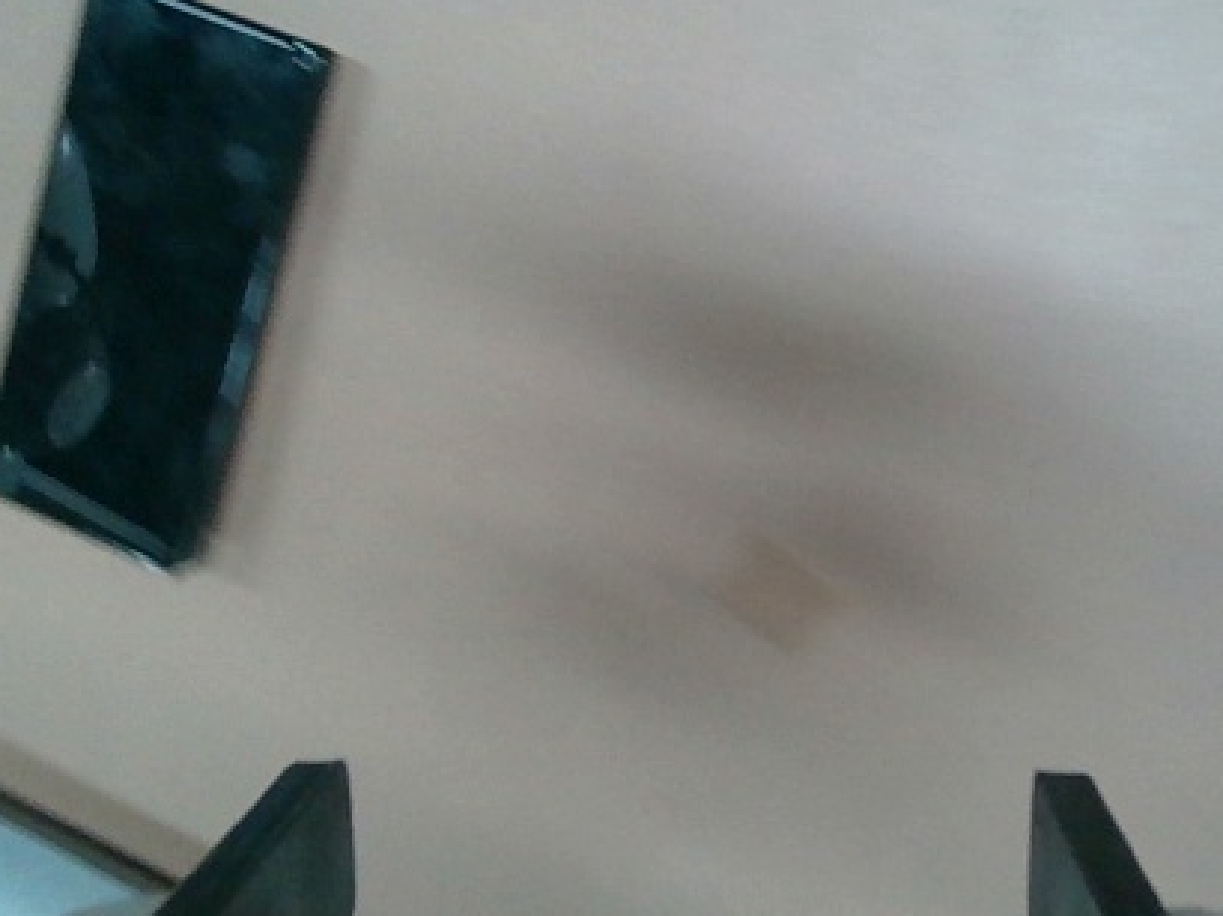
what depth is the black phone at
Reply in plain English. Seen from the camera, the black phone lies at a depth of 0.320m.
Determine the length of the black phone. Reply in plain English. From one end to the other, the black phone is roughly 0.160m.
